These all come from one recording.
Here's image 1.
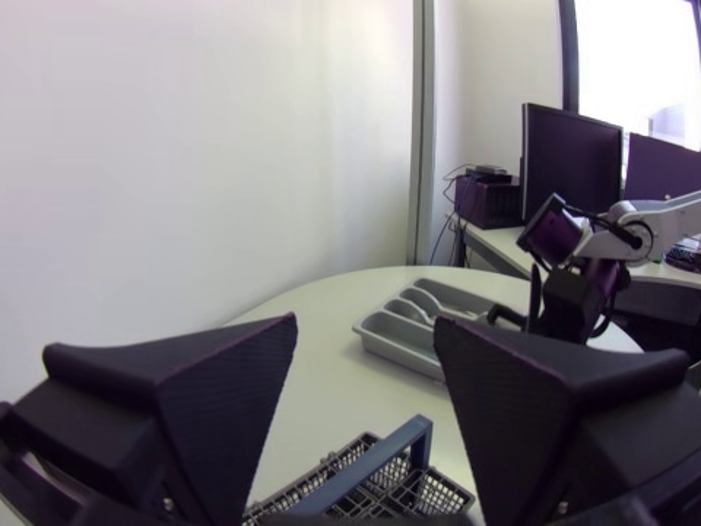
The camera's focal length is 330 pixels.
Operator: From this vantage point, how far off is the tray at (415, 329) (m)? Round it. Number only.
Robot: 0.65
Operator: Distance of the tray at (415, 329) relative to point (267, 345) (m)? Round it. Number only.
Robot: 0.60
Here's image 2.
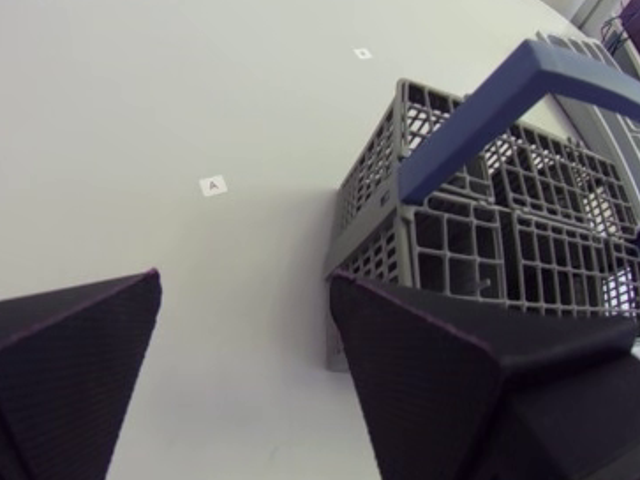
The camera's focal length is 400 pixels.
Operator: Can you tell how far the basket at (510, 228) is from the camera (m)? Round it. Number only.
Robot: 0.20
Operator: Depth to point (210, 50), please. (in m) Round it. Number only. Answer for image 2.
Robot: 0.34
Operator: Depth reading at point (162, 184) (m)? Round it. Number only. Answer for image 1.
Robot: 0.56
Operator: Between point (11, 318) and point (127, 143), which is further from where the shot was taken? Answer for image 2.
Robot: point (127, 143)
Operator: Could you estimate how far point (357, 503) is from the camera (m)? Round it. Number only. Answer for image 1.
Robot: 0.26
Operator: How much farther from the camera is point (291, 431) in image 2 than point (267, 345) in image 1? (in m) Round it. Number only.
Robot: 0.15
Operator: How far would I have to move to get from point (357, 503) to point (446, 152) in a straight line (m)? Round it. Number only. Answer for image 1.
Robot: 1.77
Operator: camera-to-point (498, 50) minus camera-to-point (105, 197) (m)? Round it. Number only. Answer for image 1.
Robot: 1.20
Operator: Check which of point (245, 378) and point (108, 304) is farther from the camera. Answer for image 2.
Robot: point (245, 378)
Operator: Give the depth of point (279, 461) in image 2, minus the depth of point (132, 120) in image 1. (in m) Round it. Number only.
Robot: -0.24
